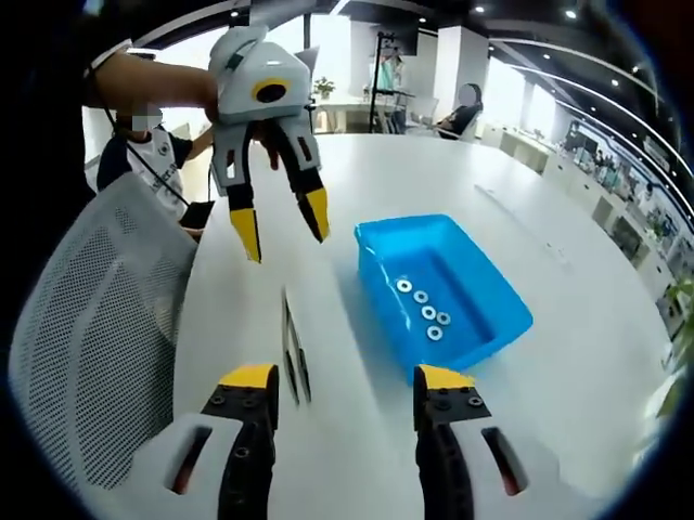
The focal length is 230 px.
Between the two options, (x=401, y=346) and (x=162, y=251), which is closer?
(x=401, y=346)

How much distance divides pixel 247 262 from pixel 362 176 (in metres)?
0.302

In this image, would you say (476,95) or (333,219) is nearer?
(333,219)

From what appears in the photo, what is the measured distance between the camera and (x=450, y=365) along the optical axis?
130 millimetres

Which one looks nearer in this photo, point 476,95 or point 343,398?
point 343,398

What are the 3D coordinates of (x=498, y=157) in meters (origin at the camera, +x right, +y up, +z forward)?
(0.629, 0.453, 0.745)

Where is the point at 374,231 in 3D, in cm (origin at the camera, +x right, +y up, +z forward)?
(2.6, 3.4, 23.6)

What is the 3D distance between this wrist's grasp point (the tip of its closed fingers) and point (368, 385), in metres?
0.058

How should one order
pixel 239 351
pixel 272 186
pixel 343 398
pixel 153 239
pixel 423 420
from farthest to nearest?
pixel 272 186 > pixel 153 239 > pixel 239 351 > pixel 343 398 > pixel 423 420

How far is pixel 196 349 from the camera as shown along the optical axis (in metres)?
0.175

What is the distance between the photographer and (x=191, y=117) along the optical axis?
2.682 metres

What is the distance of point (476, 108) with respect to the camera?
5.327 ft

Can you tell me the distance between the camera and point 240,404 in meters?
0.068

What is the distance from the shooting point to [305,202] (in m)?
0.198

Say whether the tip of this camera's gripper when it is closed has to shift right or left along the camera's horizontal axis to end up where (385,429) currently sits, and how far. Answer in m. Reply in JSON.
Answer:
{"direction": "right", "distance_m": 0.023}

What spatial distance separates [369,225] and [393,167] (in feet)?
1.099

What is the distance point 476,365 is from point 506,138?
10.518 feet

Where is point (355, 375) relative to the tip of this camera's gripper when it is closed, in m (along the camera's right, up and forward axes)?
(0.000, -0.030, 0.048)

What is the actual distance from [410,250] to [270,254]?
0.566ft

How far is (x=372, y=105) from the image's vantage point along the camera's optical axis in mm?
1645

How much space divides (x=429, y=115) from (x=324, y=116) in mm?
1666

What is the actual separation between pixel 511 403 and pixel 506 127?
11.536 ft

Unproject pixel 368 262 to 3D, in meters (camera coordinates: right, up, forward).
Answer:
(0.017, 0.001, 0.219)

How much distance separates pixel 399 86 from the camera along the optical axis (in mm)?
1617

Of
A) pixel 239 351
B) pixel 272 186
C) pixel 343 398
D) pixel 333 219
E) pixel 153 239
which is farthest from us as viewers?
pixel 272 186

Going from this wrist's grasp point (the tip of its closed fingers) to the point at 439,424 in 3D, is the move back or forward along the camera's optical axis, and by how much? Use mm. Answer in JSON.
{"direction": "back", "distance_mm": 70}

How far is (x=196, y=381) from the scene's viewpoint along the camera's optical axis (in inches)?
6.01
